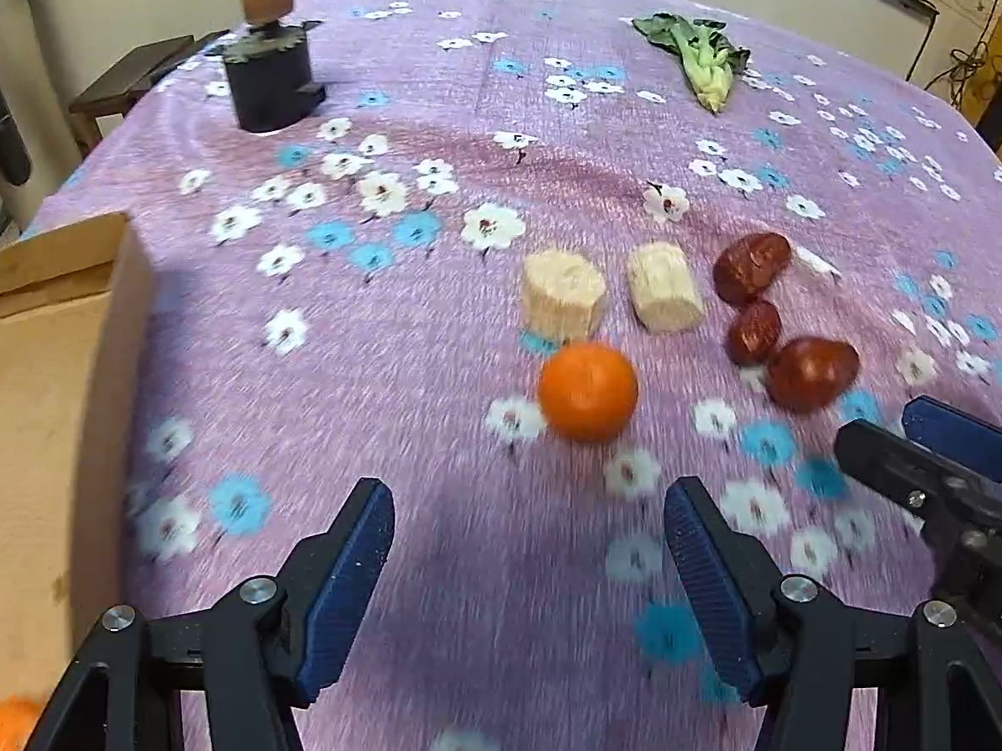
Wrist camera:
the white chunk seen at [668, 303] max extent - 3.6 cm
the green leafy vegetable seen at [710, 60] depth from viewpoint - 34.4 cm
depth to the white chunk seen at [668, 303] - 19.2 cm
